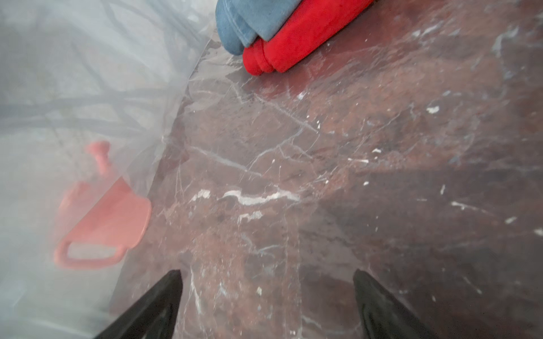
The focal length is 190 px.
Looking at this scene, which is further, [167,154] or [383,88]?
[167,154]

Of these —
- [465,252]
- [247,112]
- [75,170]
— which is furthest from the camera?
[75,170]

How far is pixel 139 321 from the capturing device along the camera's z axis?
66mm

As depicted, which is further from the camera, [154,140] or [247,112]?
[154,140]

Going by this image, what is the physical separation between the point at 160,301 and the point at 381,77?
20.9 centimetres

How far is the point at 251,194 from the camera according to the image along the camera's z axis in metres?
0.218

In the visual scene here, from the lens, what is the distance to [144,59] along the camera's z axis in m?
0.517

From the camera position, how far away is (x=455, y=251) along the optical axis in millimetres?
103

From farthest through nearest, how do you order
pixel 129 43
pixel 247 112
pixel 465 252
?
pixel 129 43 > pixel 247 112 > pixel 465 252

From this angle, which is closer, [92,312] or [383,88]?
[383,88]

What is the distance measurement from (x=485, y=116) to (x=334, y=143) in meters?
0.091

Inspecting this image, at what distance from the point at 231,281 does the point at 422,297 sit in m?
0.155

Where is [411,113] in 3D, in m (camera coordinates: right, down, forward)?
(0.108, -0.039, 0.141)

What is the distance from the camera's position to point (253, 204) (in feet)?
0.692

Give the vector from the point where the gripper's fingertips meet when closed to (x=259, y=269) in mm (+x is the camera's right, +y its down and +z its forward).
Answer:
(-6, 35, 82)

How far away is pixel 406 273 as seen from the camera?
4.42 inches

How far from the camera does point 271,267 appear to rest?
0.170 meters

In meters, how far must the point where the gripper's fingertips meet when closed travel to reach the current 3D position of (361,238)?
0.077

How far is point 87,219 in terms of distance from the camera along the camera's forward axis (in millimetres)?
308

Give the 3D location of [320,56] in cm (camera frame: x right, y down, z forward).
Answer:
(6.5, -12.5, 22.2)

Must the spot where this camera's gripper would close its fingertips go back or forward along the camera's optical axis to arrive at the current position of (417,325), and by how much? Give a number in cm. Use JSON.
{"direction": "back", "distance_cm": 3.4}

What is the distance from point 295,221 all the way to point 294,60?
0.180 meters

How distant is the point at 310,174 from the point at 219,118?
21.3 centimetres

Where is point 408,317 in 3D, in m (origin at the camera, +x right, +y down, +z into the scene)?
(0.048, 0.046, 0.064)

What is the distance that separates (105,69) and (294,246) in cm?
57.0

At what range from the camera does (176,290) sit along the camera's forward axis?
0.090 meters

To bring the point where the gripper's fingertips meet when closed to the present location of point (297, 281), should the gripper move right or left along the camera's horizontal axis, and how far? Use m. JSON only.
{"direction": "right", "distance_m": 0.025}
